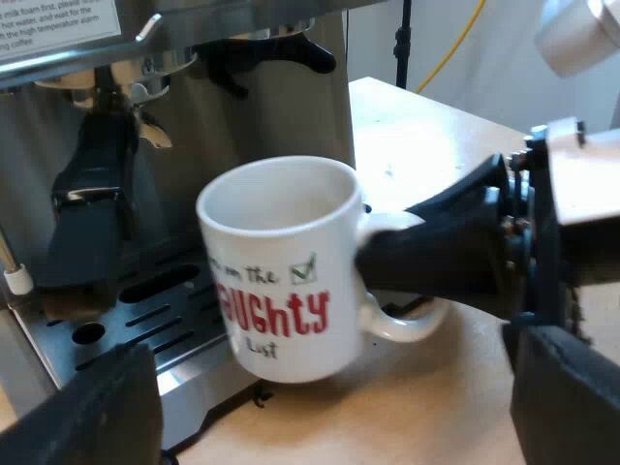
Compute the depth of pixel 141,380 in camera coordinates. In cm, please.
10.8 centimeters
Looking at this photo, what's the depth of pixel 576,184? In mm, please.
214 millimeters
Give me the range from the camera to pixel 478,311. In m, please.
0.452 meters
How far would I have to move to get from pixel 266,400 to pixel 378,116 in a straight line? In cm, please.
47.8 centimeters
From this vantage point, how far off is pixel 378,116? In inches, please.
30.0 inches
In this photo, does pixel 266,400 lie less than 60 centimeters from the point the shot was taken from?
yes
